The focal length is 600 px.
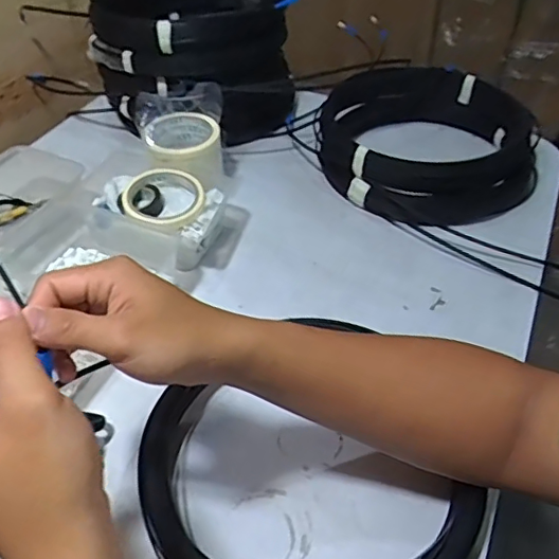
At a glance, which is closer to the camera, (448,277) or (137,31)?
(448,277)

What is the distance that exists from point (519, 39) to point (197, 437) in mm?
1185

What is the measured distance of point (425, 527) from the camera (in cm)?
47.3

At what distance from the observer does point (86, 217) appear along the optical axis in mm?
707

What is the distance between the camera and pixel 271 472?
0.526 metres

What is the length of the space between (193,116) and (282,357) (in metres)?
0.501

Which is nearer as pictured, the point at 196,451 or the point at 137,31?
the point at 196,451

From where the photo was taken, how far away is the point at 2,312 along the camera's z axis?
11.11 inches

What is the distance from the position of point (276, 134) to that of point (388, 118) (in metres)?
0.185

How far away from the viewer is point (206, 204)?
0.715m

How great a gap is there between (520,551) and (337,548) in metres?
0.803

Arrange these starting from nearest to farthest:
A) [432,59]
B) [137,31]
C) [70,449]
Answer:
[70,449]
[137,31]
[432,59]

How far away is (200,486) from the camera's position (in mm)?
515

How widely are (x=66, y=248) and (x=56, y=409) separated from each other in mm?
507

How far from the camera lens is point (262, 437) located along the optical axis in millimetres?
553

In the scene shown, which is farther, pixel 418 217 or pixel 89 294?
pixel 418 217

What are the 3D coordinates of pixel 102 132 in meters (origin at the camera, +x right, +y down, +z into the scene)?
(-0.279, -0.231, 0.938)

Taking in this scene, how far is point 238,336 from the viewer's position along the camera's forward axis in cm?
38.1

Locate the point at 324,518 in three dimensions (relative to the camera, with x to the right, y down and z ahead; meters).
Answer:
(0.037, 0.196, 0.490)

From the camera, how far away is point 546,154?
2.795ft

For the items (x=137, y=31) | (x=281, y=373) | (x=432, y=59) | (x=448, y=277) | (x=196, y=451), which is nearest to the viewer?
(x=281, y=373)

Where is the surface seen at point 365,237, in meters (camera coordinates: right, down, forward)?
(0.108, -0.052, 0.742)

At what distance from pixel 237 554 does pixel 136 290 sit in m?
0.243
